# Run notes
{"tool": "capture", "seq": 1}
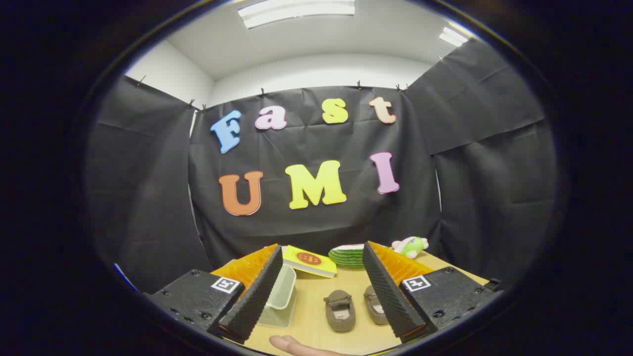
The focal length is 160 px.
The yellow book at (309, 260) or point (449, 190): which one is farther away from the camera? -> point (449, 190)
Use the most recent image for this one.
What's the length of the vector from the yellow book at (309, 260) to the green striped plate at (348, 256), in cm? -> 17.8
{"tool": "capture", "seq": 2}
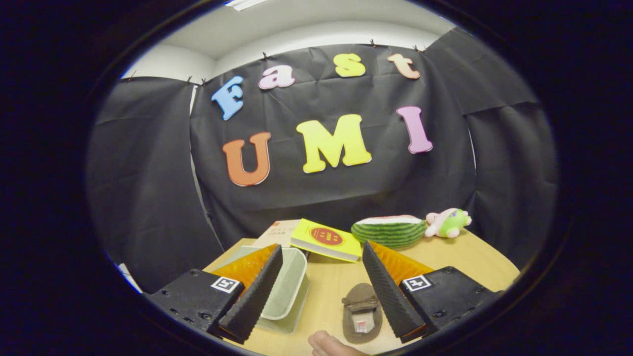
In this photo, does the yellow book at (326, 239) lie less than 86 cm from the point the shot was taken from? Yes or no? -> yes
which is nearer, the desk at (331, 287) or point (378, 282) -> point (378, 282)
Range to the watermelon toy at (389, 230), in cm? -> 48.8
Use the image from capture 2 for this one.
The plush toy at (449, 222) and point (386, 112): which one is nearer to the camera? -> plush toy at (449, 222)
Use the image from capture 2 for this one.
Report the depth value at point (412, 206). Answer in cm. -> 74.7
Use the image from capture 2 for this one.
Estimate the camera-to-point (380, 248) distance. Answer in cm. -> 12.2
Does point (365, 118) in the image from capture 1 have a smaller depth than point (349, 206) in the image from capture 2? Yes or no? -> no
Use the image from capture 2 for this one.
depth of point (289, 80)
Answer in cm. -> 79.7
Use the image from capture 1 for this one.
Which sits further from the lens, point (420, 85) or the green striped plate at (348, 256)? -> point (420, 85)
